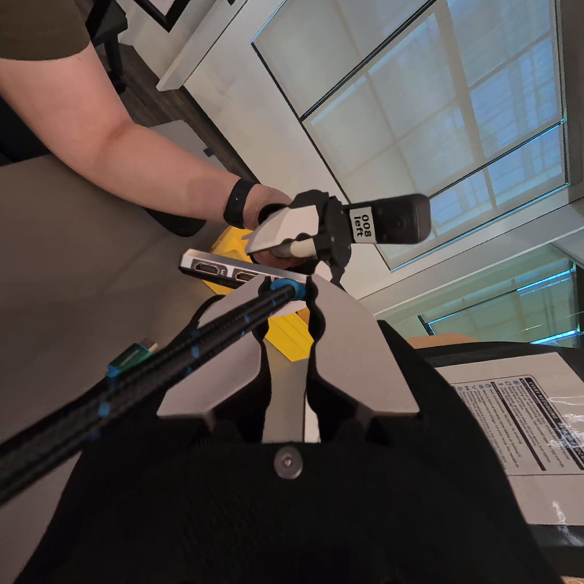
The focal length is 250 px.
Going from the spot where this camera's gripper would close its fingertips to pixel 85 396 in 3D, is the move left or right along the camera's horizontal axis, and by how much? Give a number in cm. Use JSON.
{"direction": "left", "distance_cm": 4.1}

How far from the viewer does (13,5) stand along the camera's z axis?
21.0cm

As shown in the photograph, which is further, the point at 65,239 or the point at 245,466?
the point at 65,239

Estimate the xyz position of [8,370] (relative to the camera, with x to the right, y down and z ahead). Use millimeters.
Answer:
(-233, 65, 202)

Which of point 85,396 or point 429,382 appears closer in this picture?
point 85,396

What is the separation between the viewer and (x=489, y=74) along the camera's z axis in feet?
7.234

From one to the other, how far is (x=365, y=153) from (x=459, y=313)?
3.088m

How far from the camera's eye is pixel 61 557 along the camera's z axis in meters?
0.041

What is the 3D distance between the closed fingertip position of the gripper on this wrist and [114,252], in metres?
0.293

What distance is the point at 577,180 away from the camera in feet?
8.639

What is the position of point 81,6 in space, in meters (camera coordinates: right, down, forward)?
(-1.420, -1.932, 1.656)

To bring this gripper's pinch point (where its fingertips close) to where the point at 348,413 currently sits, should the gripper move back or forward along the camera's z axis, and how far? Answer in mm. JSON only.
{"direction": "back", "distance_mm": 79}

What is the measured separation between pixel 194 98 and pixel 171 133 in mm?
2437

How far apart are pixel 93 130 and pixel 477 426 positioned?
1.395 ft

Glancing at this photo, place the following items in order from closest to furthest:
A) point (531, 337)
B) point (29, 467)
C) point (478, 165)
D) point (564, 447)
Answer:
1. point (29, 467)
2. point (564, 447)
3. point (478, 165)
4. point (531, 337)

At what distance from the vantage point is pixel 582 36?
1957 mm

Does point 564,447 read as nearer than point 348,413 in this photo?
No

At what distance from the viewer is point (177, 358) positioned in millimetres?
75

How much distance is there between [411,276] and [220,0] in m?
3.395

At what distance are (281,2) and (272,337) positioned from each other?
2.805 m

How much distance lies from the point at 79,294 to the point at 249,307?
0.282 m

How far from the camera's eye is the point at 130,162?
1.000 feet

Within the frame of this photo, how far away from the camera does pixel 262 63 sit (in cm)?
217.6

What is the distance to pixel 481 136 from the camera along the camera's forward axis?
2.504 m

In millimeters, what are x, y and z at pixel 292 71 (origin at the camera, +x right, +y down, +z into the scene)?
(4, -2022, 2251)

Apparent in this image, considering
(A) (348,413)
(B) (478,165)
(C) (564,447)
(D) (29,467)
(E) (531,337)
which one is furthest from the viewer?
(E) (531,337)

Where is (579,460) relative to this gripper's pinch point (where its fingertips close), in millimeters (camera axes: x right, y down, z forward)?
(351, 212, 153)
